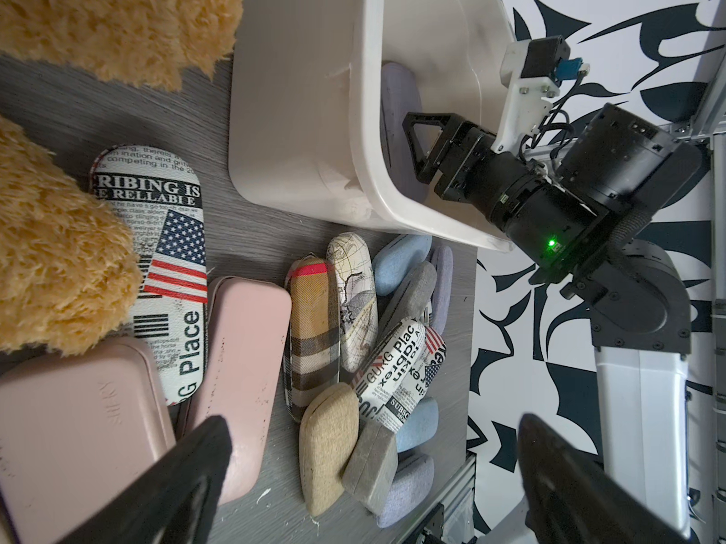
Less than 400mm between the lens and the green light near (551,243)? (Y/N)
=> Y.
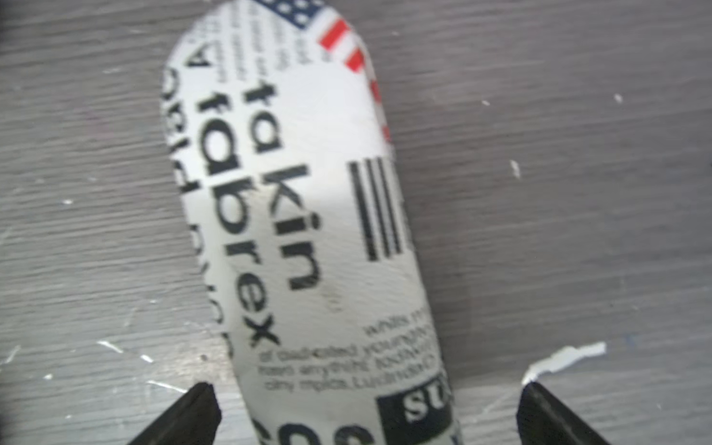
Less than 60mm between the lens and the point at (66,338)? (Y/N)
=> N.
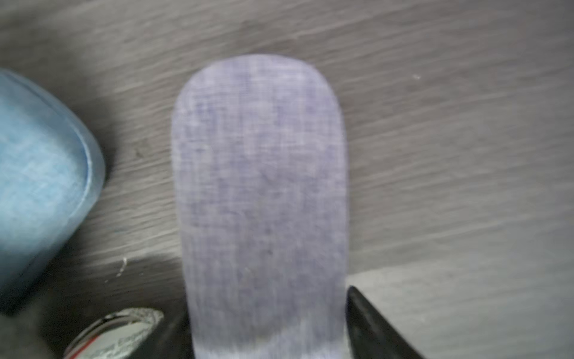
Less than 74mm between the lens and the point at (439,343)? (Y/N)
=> N.
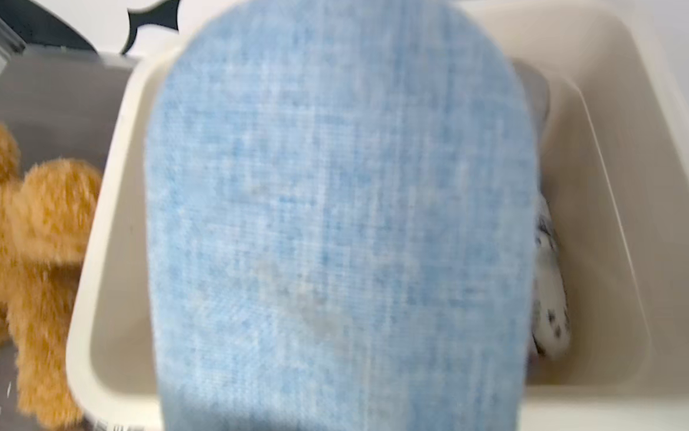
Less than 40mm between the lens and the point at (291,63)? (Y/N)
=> N.
